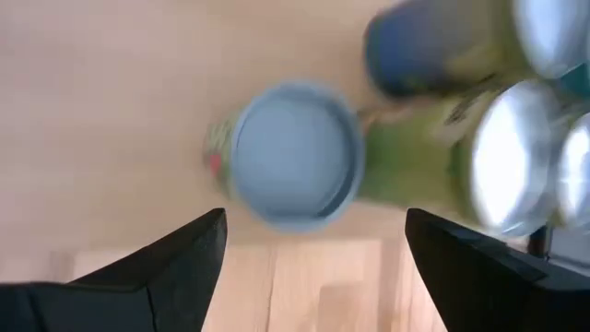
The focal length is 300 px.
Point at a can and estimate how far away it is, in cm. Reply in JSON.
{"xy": [283, 150], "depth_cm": 12.8}
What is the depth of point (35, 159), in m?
0.129
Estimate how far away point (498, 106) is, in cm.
12.5
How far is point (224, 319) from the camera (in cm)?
21.8
